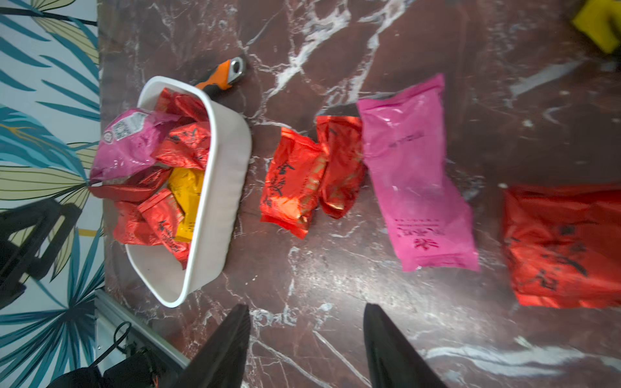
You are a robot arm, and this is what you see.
Say right or left: which way should the pink sachet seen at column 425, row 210 move to be centred horizontally in this photo?
Left.
Is the red tea bag seen at column 339, row 131 located right or left of the gripper in the camera view?
Right.
If we drive the gripper forward 69 millimetres, do the fingertips stop short of the point where they'd be even with the red tea bag seen at column 339, row 131? (yes/no)
Yes.
To move away from the pink sachet, should the gripper go up or down in the image?
Down.
in the photo, does the pink sachet have to go down or up to get to the red tea bag seen at column 339, row 131?
Up.
